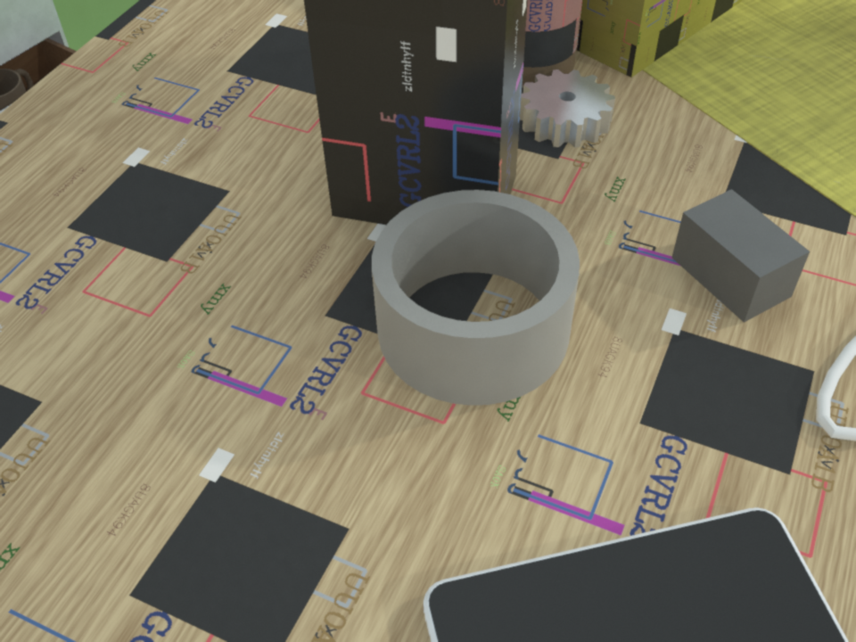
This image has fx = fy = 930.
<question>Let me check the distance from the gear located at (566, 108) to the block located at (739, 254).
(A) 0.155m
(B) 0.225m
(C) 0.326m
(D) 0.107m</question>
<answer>(A)</answer>
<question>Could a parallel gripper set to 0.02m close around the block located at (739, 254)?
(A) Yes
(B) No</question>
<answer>(B)</answer>
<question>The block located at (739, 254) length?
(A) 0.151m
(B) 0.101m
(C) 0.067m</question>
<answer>(C)</answer>
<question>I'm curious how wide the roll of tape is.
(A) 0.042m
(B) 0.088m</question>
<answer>(B)</answer>
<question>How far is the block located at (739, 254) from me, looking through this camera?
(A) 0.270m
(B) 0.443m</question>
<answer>(B)</answer>
